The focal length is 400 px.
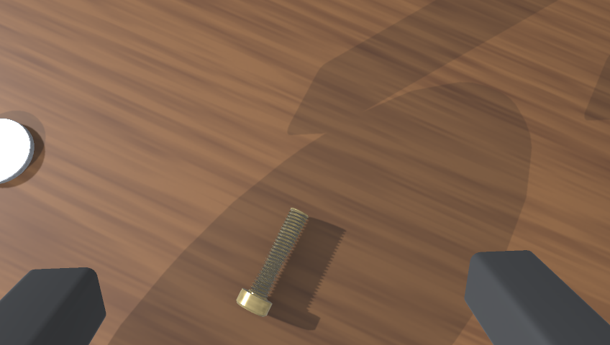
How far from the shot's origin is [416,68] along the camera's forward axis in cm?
13.5

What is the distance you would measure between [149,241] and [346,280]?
0.058 meters

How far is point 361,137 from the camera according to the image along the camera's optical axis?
12.8 cm

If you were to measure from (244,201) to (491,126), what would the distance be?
8.3cm

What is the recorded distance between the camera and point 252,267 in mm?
116

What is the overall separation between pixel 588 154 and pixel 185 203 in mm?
129

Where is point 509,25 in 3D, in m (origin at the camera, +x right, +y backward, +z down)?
(0.072, -0.141, -0.052)

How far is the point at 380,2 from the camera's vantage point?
0.141 m

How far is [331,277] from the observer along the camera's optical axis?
4.58 inches

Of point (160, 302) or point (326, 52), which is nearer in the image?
point (160, 302)

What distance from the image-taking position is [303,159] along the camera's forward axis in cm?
12.5

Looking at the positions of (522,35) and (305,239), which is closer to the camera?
(305,239)

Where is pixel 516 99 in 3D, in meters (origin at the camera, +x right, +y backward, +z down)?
(0.071, -0.134, -0.024)

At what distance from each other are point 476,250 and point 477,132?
38 millimetres

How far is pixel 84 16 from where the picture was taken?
133mm

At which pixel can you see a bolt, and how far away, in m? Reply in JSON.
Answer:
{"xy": [269, 272], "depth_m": 0.110}

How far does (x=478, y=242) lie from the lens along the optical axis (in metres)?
0.121
